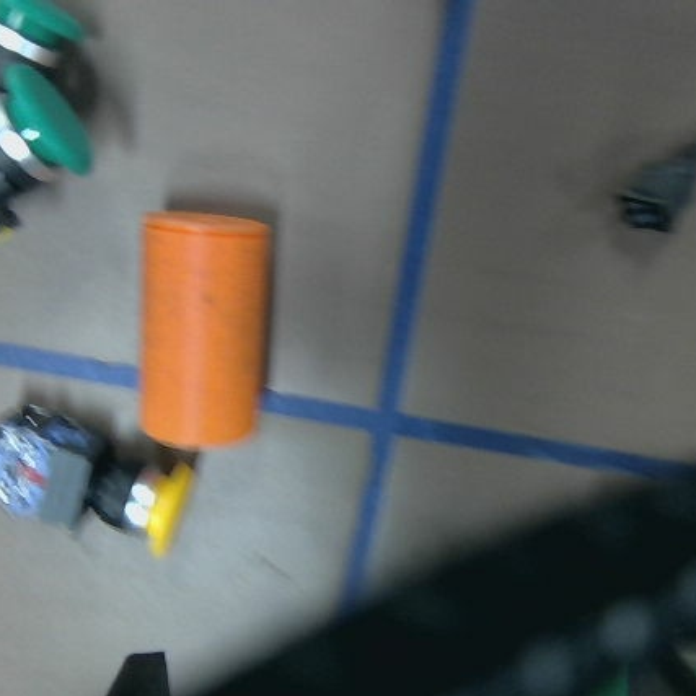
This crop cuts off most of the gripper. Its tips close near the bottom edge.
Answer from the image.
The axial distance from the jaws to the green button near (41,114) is 0.10 meters.
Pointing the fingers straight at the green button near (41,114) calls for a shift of 0.11 meters to the left and 0.14 meters up.
